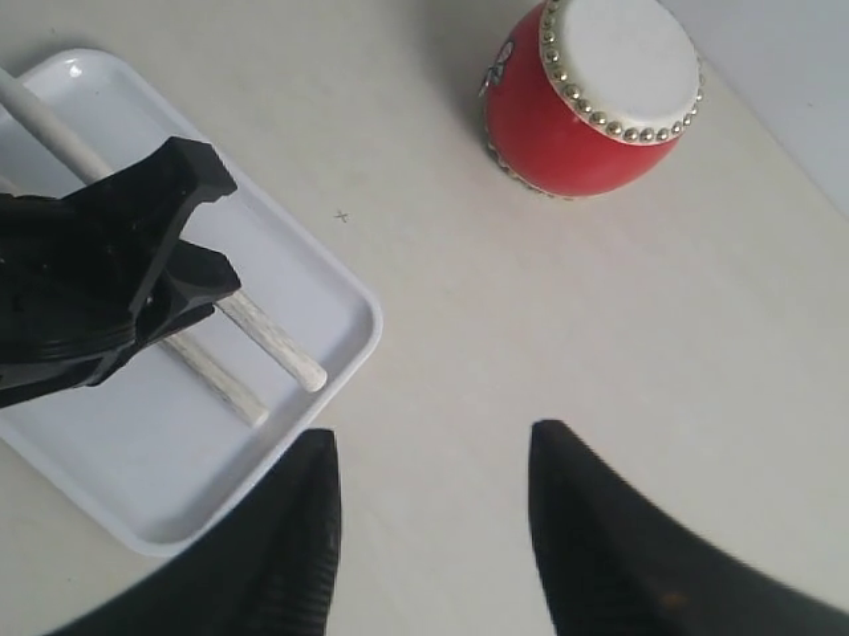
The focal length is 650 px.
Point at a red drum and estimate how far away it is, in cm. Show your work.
Location: (590, 89)
Edge pixels: (484, 98), (701, 98)
Size in the image = 701 − 484 = 217 px
Physical size ≈ 14.3 cm
Distance from the camera = focal length × physical size / size in the image = 650 × 14.3 / 217 = 42.8 cm
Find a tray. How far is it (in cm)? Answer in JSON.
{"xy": [142, 449], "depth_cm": 36.1}
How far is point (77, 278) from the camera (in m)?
0.223
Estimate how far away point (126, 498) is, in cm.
35.2
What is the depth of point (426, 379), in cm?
42.6
